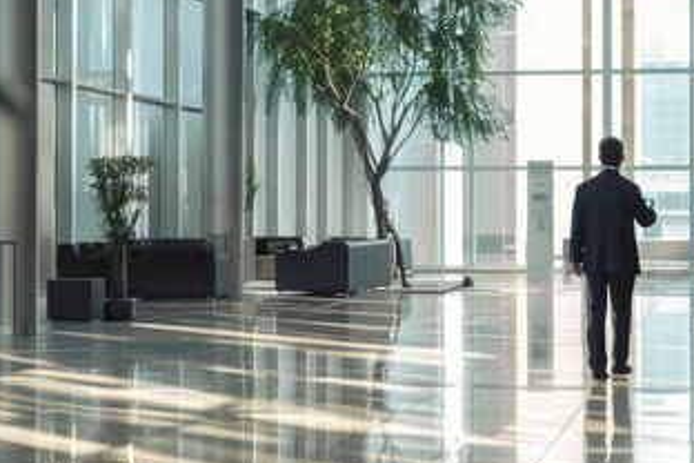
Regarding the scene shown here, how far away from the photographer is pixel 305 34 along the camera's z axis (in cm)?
2723

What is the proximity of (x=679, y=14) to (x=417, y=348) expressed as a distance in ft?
64.3

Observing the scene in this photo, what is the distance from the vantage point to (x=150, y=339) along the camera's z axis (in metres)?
16.7

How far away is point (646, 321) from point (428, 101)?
9999 millimetres

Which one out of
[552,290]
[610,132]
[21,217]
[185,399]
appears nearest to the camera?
[185,399]

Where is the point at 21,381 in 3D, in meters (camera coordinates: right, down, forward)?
(-2.19, 1.01, 12.41)

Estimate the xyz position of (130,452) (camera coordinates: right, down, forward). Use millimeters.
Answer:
(-1018, 1039, 8658)

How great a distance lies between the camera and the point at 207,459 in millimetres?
8446

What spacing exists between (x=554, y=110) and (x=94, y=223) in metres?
12.8

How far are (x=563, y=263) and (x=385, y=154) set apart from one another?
7.31m

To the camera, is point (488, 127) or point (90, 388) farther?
point (488, 127)

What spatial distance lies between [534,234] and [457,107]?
2.92 metres

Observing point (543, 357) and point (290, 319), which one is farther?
point (290, 319)

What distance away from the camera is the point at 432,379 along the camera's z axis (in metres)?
12.7

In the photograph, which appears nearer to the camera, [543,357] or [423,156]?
[543,357]

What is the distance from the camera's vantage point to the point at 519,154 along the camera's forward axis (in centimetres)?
3469

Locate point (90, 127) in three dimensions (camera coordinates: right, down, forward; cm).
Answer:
(-337, -136, 2410)

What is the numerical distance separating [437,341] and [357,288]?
929 centimetres

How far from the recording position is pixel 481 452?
344 inches

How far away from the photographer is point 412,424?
10.00 meters

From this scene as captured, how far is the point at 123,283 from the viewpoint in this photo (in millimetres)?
20247

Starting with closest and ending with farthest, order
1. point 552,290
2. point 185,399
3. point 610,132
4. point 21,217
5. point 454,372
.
1. point 185,399
2. point 454,372
3. point 21,217
4. point 552,290
5. point 610,132

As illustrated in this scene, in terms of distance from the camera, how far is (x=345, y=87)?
91.5 ft
